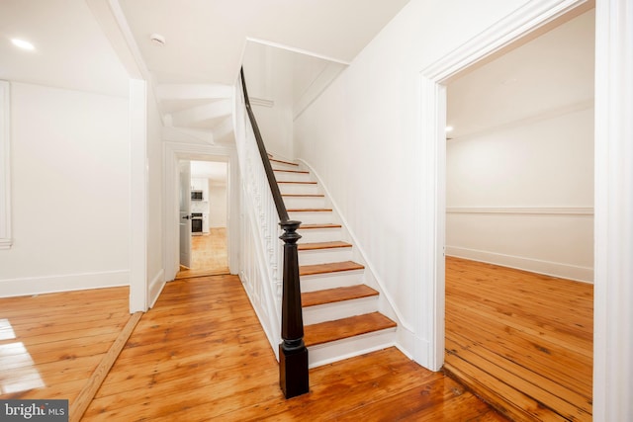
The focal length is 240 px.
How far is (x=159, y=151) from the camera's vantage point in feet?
10.6

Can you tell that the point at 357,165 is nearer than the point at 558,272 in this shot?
Yes

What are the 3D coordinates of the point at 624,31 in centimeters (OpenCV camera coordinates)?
(109, -64, 87)

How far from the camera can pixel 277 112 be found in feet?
15.9

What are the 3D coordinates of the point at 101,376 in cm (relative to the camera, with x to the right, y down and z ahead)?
(-138, 106, 157)

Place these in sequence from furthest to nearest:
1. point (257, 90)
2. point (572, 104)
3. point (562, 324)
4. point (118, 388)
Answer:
point (257, 90) → point (572, 104) → point (562, 324) → point (118, 388)

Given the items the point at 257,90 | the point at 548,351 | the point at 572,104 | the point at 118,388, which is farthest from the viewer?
the point at 257,90

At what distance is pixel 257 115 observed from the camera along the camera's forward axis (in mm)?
4703

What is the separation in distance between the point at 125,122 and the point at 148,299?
2.48 m

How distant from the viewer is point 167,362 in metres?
1.76

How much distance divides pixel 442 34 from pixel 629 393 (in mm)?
1943

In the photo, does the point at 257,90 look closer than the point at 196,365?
No

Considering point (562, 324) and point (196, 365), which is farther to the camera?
point (562, 324)

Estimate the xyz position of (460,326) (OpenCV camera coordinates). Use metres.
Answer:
(1.31, 1.05, 2.22)

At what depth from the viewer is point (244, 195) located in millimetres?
3045

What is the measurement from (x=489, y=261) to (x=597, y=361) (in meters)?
4.29

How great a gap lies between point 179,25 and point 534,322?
4114mm

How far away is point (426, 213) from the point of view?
1.66 metres

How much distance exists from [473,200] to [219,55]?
5.02 meters

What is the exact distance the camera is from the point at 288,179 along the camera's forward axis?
3.69 meters

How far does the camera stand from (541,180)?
3.87m

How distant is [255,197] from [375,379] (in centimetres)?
190

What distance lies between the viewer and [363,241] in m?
2.47
